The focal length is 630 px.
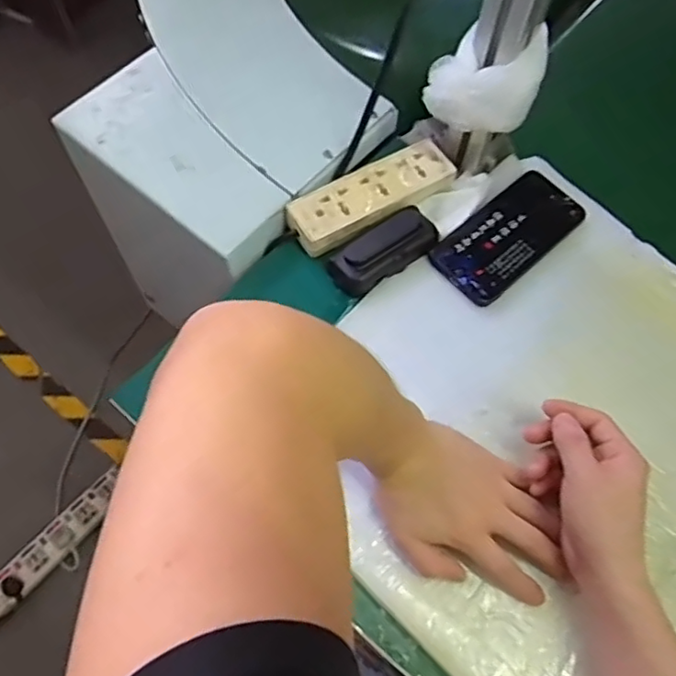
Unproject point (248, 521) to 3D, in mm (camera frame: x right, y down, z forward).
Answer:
(-27, 56, 193)

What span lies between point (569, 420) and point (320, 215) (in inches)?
11.39

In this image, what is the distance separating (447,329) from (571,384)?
0.405ft

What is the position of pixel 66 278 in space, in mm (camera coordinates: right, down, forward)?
(-679, -148, 1580)

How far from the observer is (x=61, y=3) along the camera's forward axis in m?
1.750

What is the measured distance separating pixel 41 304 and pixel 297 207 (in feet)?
3.977

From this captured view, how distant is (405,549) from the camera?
0.476m

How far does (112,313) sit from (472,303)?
1.223 m

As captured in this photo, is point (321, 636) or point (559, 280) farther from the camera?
point (559, 280)

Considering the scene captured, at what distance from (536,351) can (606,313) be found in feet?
0.236

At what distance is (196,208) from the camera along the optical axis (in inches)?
23.53

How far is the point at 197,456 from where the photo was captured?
21.0 centimetres

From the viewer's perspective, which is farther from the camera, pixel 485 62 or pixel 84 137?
pixel 84 137

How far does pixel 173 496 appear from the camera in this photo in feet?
0.672

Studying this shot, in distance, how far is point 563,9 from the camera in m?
1.058

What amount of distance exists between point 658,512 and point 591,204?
0.296m

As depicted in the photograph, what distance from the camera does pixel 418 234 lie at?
597 mm

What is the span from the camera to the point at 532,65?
0.540 metres

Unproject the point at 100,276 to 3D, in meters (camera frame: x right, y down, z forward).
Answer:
(-0.594, -0.153, 1.579)

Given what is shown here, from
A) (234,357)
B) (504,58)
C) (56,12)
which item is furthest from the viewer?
(56,12)

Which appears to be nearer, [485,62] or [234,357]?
[234,357]

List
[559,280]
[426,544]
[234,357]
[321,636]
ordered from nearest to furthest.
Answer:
[321,636], [234,357], [426,544], [559,280]

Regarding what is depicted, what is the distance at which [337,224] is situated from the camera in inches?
23.50
